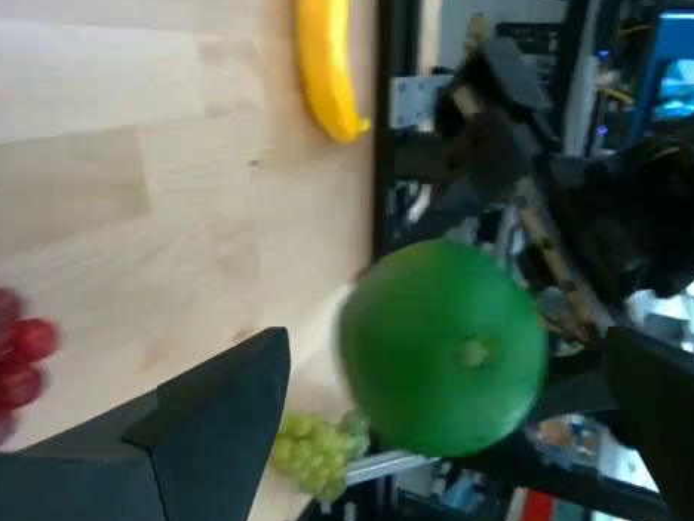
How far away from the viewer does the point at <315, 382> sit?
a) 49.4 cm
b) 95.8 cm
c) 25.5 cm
a) 49.4 cm
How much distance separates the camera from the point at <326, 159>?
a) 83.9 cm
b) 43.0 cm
b) 43.0 cm
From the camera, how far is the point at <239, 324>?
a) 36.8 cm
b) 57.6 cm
a) 36.8 cm
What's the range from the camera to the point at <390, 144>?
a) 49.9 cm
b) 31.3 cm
a) 49.9 cm
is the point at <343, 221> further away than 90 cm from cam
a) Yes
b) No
b) No
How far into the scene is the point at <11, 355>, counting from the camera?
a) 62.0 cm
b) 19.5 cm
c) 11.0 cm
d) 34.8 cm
b) 19.5 cm
